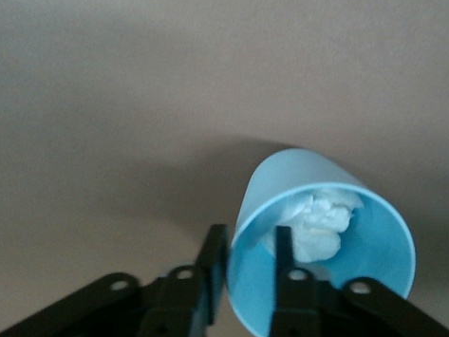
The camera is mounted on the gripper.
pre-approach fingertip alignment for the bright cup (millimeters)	59 right; 1 up
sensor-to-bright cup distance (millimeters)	173
